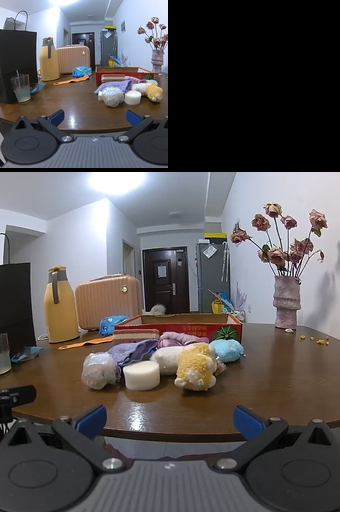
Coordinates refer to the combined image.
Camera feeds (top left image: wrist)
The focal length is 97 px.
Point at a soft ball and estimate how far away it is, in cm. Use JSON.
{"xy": [112, 96], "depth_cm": 27.4}
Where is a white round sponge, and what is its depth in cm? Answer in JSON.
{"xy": [132, 97], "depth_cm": 28.9}
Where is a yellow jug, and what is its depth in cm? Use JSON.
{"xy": [48, 60], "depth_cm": 56.8}
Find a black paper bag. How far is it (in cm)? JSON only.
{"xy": [15, 62], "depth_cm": 30.5}
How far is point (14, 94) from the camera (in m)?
0.309
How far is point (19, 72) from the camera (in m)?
0.341
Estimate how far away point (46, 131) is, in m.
0.069
